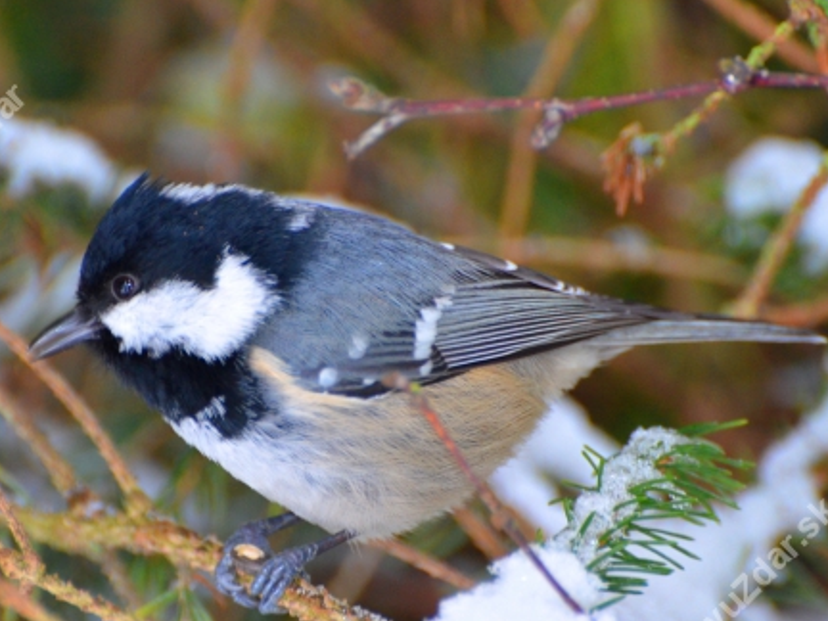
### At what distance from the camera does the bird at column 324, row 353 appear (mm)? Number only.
196

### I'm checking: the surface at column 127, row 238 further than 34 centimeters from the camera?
No

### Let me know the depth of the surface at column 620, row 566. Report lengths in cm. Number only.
15.8

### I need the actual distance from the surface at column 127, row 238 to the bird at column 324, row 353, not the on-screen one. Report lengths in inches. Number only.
1.2

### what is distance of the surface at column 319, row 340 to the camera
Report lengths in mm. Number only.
197

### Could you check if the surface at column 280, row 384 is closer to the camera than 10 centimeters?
No

